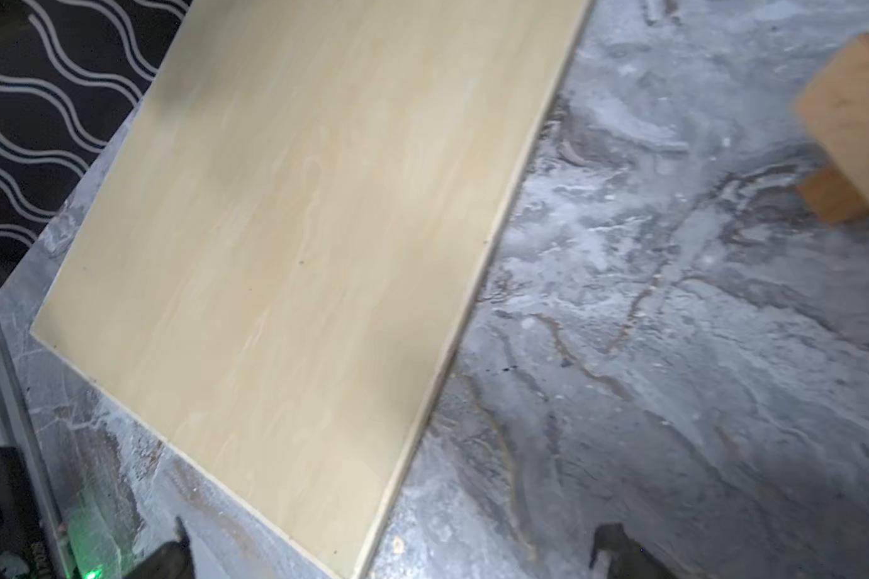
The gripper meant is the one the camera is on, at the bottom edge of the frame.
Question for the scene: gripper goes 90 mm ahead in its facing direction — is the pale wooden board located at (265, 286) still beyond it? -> Yes.
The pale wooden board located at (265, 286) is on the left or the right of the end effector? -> Left.
